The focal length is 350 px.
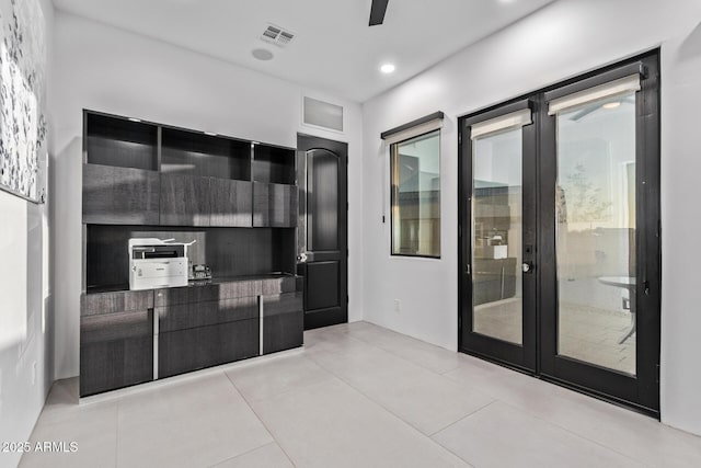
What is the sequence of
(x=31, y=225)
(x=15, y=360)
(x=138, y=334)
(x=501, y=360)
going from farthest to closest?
(x=501, y=360), (x=138, y=334), (x=31, y=225), (x=15, y=360)

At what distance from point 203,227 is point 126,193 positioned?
86 cm

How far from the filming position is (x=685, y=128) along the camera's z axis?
2197 millimetres

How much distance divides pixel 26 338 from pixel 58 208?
1.32 metres

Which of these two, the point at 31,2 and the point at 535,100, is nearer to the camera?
the point at 31,2

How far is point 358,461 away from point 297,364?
1522 mm

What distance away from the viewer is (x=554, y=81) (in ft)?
9.40

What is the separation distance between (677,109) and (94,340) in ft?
14.2

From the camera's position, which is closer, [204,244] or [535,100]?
[535,100]

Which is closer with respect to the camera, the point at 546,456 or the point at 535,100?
the point at 546,456

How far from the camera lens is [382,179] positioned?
15.1ft

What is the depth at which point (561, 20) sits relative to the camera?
2.80 m

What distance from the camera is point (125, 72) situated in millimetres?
3240

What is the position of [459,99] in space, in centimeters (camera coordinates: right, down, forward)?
(114, -141, 363)

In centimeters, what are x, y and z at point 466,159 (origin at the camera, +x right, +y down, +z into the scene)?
(120, -78, 362)

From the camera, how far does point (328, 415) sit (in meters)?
2.38

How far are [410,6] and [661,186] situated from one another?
7.51 ft

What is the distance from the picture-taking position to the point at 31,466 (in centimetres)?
187

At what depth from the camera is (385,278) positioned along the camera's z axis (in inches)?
181

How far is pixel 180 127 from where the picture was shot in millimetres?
3248

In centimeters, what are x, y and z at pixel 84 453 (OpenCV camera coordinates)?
(-151, 125, 198)

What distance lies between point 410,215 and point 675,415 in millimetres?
2863

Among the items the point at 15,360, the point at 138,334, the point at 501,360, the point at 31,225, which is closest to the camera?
the point at 15,360
